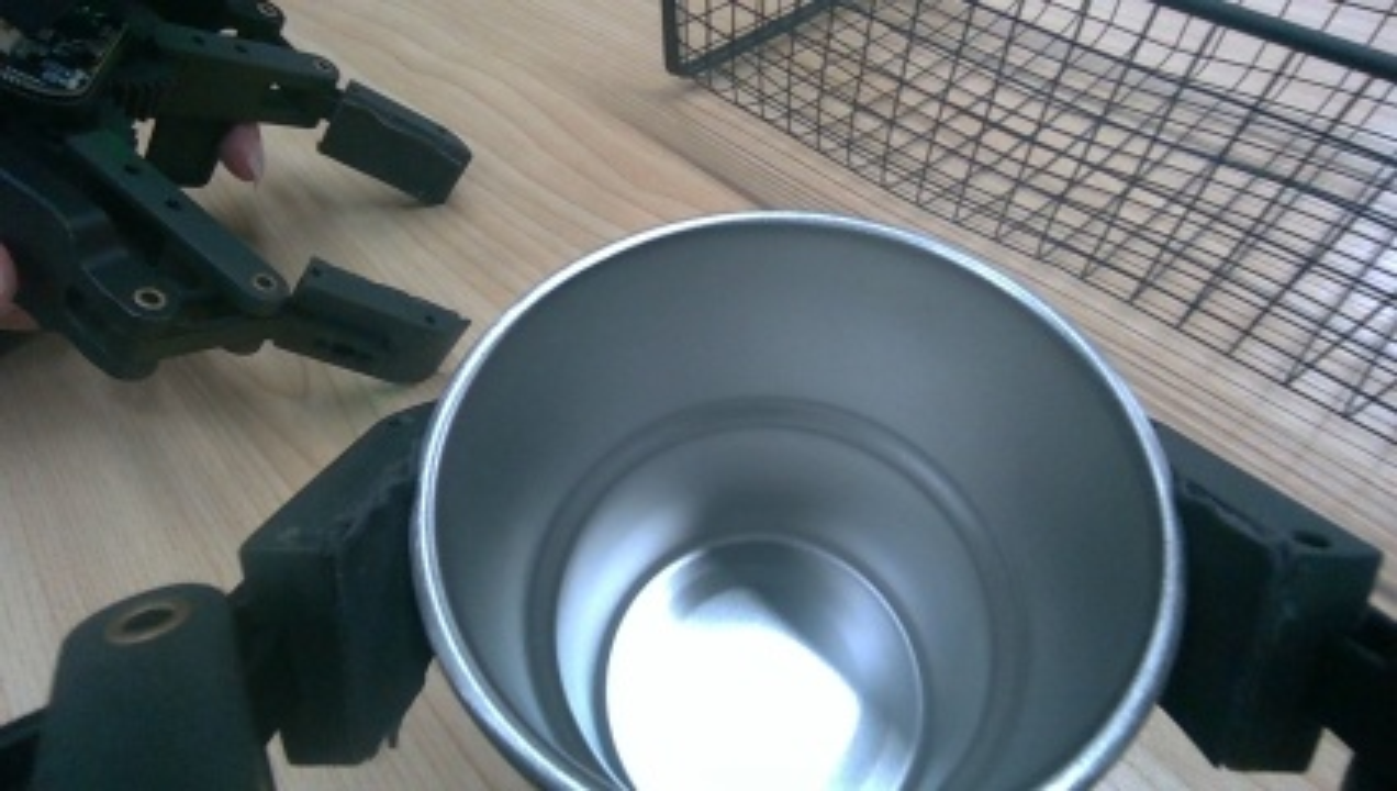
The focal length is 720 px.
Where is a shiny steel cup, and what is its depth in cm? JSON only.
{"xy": [798, 528], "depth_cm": 11.9}
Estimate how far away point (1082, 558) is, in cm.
8.1
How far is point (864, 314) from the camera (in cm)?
9.6
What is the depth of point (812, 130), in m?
0.256
